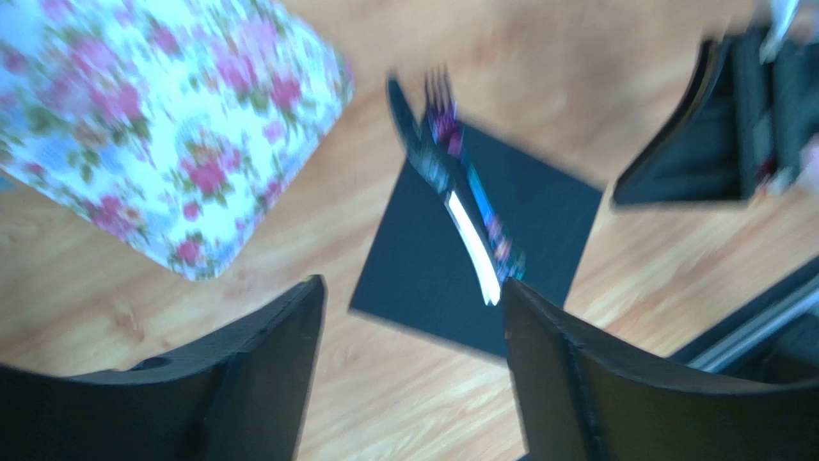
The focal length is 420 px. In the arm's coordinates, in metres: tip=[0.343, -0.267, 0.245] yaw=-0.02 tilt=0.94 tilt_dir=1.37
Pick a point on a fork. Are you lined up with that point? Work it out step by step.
Fork: pixel (442, 107)
Spot straight below the gripper: (355, 266)
Gap right in the picture ≈ 0.075 m
Gap up in the picture ≈ 0.145 m
Picture right, in the arm's axes = (cos(yaw), sin(yaw)) = (cos(-0.02), sin(-0.02)) = (1.000, -0.020)
Picture up, in the arm's axes = (-sin(yaw), cos(yaw)) = (0.020, 1.000)
Move = gap right * picture right + gap up * picture up = 0.075 * (1.000, -0.020) + 0.145 * (0.020, 1.000) = (0.078, 0.143) m
Target = tip + move = (0.343, -0.267) + (0.078, 0.143) = (0.421, -0.124) m
Distance to move = sqrt(0.078^2 + 0.143^2) = 0.163 m
Lined up (within 0.02 m)? 0.163 >= 0.02, so no
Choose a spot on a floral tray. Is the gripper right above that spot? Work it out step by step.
Floral tray: pixel (174, 98)
Spot straight below the gripper: (355, 266)
Gap right in the picture ≈ -0.145 m
Gap up in the picture ≈ 0.131 m
Picture right, in the arm's axes = (cos(yaw), sin(yaw)) = (cos(-0.02), sin(-0.02)) = (1.000, -0.020)
Picture up, in the arm's axes = (-sin(yaw), cos(yaw)) = (0.020, 1.000)
Move = gap right * picture right + gap up * picture up = -0.145 * (1.000, -0.020) + 0.131 * (0.020, 1.000) = (-0.142, 0.134) m
Target = tip + move = (0.343, -0.267) + (-0.142, 0.134) = (0.201, -0.133) m
Distance to move = sqrt((-0.142)^2 + 0.134^2) = 0.195 m
Lined up (within 0.02 m)? 0.195 >= 0.02, so no
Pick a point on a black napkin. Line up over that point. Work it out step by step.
Black napkin: pixel (416, 290)
Spot straight below the gripper: (355, 266)
Gap right in the picture ≈ 0.055 m
Gap up in the picture ≈ -0.021 m
Picture right, in the arm's axes = (cos(yaw), sin(yaw)) = (cos(-0.02), sin(-0.02)) = (1.000, -0.020)
Picture up, in the arm's axes = (-sin(yaw), cos(yaw)) = (0.020, 1.000)
Move = gap right * picture right + gap up * picture up = 0.055 * (1.000, -0.020) + (-0.021) * (0.020, 1.000) = (0.055, -0.022) m
Target = tip + move = (0.343, -0.267) + (0.055, -0.022) = (0.398, -0.289) m
Distance to move = sqrt(0.055^2 + (-0.022)^2) = 0.059 m
Already lined up (within 0.02 m)? 0.059 >= 0.02, so no
